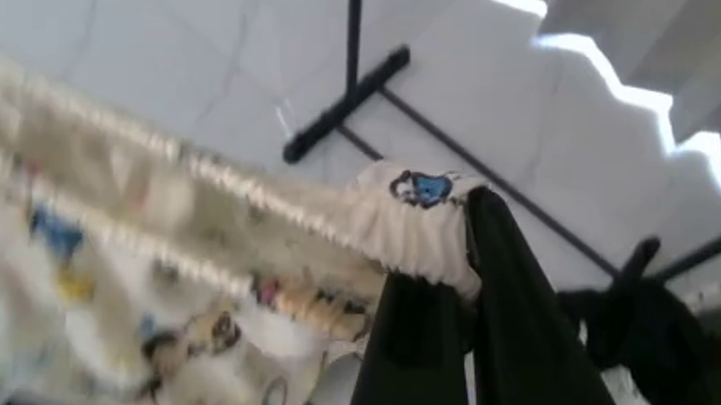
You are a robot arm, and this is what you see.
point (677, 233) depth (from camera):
1.18m.
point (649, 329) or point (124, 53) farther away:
Point (124, 53).
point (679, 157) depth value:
1.25m.
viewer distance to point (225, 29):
1.33m.
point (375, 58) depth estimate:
1.33m.
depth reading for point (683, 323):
0.59m.
